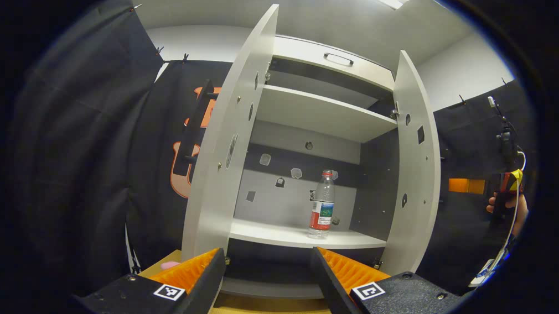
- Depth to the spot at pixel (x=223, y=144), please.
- 8.2 inches.
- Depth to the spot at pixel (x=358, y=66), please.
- 20.4 inches.
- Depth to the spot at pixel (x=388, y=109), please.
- 21.6 inches.
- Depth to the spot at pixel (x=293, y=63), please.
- 20.6 inches.
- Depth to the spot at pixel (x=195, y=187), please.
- 6.5 inches.
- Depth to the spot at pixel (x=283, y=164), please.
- 30.3 inches.
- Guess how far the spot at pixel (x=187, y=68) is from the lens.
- 35.9 inches.
